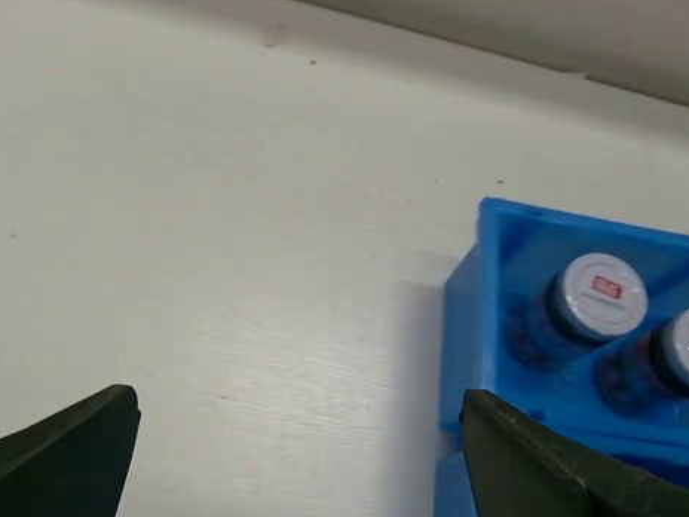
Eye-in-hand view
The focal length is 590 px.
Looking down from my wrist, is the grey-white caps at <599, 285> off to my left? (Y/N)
N.
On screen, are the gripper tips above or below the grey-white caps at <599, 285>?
Below.
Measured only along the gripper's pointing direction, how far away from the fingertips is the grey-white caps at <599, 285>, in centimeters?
20.0 cm.
